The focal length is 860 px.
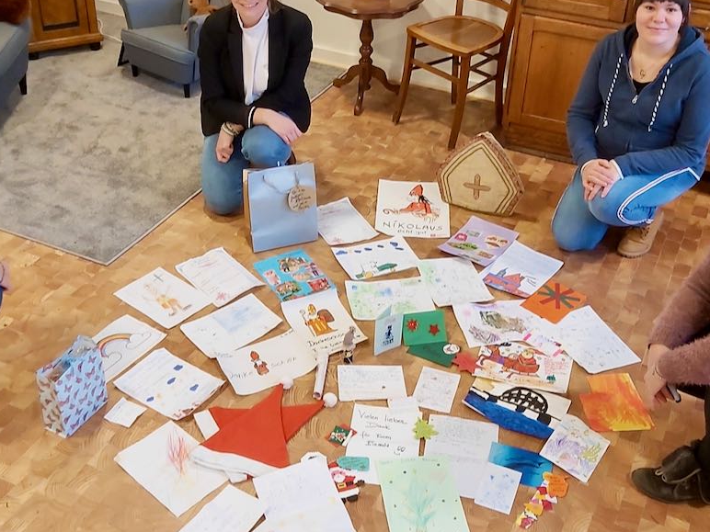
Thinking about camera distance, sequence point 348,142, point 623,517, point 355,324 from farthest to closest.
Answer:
point 348,142
point 355,324
point 623,517

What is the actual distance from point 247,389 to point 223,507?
0.42 m

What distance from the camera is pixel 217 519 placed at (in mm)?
2084

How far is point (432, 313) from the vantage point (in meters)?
2.71

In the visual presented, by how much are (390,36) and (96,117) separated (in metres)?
1.48

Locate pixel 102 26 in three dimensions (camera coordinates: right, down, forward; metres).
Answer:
(-1.44, -1.37, 4.84)

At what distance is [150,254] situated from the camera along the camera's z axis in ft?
9.83

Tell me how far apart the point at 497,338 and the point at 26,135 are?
231cm

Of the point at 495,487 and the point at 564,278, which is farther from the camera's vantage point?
the point at 564,278

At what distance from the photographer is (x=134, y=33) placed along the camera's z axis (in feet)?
13.4

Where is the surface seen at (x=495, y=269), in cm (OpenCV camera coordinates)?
(49, 1, 299)

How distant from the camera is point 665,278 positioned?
3.00 metres

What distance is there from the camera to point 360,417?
2377 millimetres

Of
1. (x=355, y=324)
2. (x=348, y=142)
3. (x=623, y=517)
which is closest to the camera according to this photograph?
(x=623, y=517)

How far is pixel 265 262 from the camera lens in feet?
9.72

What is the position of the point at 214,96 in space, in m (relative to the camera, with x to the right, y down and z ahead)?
(-0.50, -0.61, 3.06)

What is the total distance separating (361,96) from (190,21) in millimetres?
867

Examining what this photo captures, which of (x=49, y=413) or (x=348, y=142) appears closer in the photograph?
(x=49, y=413)

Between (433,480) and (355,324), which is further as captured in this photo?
(355,324)

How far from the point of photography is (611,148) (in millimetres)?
3034

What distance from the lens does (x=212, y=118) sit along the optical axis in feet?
10.2

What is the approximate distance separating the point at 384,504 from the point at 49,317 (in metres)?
1.26

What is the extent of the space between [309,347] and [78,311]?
76cm
